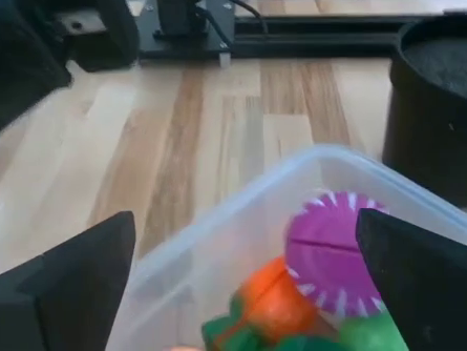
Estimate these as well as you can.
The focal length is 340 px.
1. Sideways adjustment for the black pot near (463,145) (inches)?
right 5.3
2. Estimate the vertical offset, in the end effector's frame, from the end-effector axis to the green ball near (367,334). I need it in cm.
down 6.2
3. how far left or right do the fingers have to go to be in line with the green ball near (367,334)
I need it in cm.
right 5.4
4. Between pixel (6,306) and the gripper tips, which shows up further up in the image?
the gripper tips
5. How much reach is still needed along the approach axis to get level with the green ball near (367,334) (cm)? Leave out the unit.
1.3
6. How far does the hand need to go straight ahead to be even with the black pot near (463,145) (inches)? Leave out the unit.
3.7
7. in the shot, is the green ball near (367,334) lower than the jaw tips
yes
